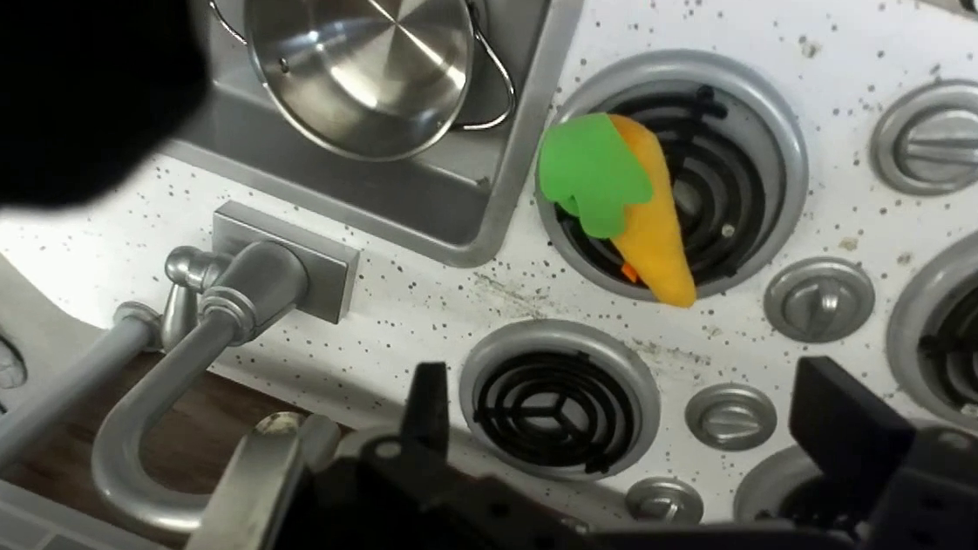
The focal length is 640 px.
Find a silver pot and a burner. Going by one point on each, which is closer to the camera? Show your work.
Silver pot: pixel (363, 57), depth: about 35.6 cm
Burner: pixel (553, 407), depth: about 42.2 cm
Compare the depths: 35.6 < 42.2
Closer to the camera: silver pot
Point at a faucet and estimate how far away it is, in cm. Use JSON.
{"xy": [239, 292], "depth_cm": 36.1}
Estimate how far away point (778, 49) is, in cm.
28.4
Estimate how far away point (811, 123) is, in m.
0.296
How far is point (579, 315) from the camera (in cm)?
38.8
